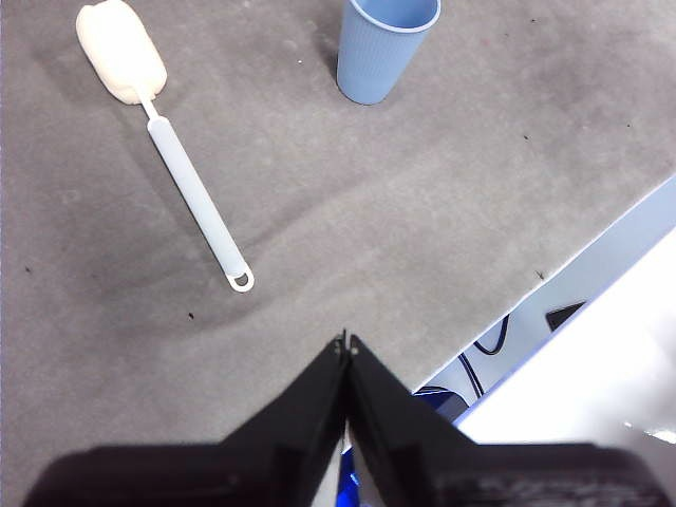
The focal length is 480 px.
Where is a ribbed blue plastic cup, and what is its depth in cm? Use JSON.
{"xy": [383, 32], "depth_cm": 39.1}
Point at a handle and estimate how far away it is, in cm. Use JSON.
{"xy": [176, 161], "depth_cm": 39.9}
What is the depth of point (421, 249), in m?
0.440
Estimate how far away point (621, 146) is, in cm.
55.1
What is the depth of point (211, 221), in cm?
39.2
